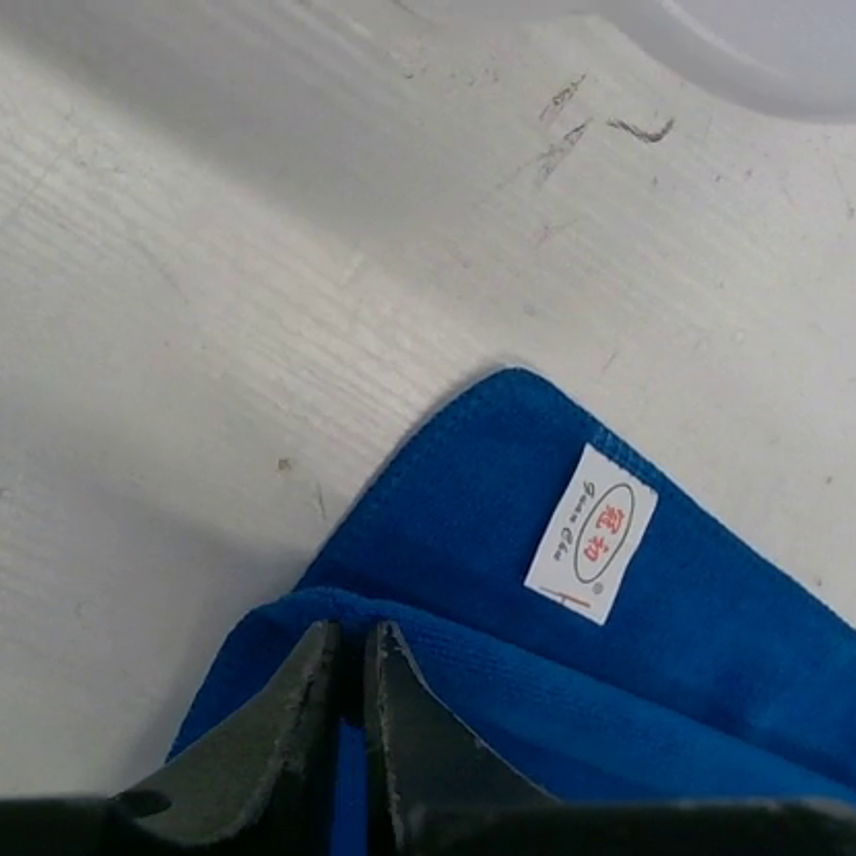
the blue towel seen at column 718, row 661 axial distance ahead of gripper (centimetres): 2.6
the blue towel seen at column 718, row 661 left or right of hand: right
